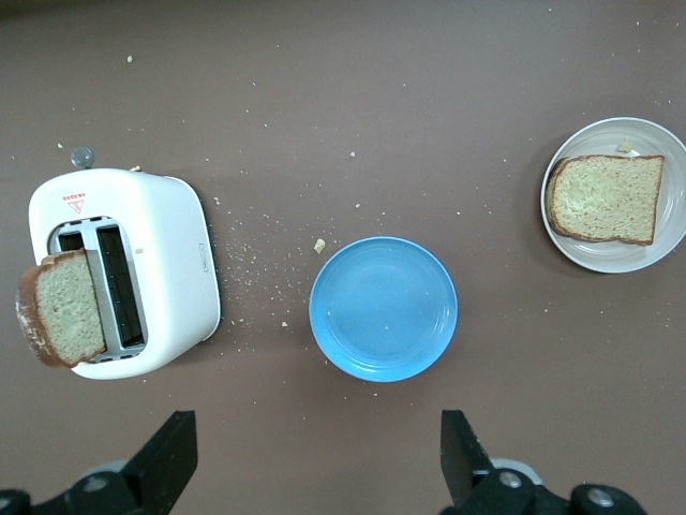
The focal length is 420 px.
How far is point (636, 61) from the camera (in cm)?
53.5
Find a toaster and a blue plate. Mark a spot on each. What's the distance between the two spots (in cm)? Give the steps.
Toaster: pixel (139, 225), depth ≈ 42.1 cm
Blue plate: pixel (384, 297), depth ≈ 57.2 cm
Difference in the image plane ≈ 27.6 cm
Depth difference = 57.2 - 42.1 = 15.1 cm
Straight-line distance = sqrt(difference in the image plane^2 + depth difference^2) = sqrt(27.6^2 + 15.1^2) = 31.5 cm
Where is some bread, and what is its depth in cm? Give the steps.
Position in the image: (601, 197)
Edge pixels: (547, 191), (657, 200)
Size in the image = sqrt((657 - 547)^2 + (200 - 191)^2) = 110 px
Real size ≈ 14.1 cm
Distance = focal length * real size / size in the image = 420 * 14.1 / 110 = 53.8 cm
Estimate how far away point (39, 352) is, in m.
0.36
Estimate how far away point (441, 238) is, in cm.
56.7
